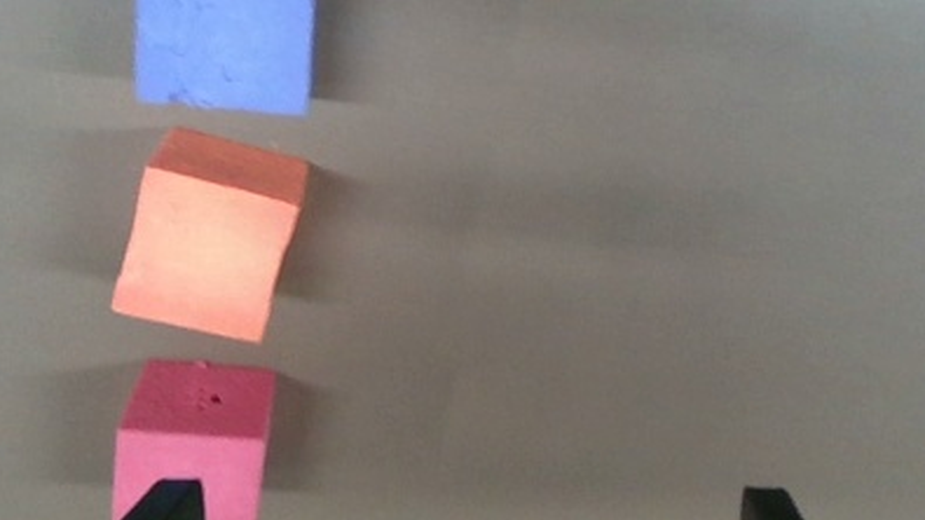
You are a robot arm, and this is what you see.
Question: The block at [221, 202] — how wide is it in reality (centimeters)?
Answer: Around 5.8 cm, I'd say.

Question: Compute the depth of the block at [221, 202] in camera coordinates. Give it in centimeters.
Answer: Roughly 35.5 cm.

